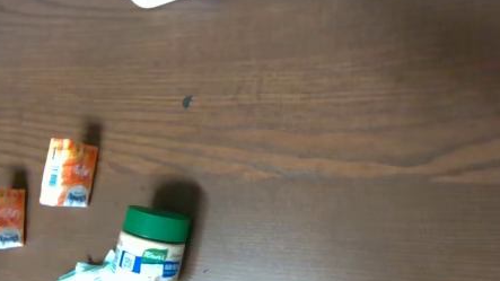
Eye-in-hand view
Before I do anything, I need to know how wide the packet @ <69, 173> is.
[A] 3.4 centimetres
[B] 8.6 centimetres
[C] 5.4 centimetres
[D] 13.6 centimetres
C

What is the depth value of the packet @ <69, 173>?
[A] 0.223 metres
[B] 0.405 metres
B

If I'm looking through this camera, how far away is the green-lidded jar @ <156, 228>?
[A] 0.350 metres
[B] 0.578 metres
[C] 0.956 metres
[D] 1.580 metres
A

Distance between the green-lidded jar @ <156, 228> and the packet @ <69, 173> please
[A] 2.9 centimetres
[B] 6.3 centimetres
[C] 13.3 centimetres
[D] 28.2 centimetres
C

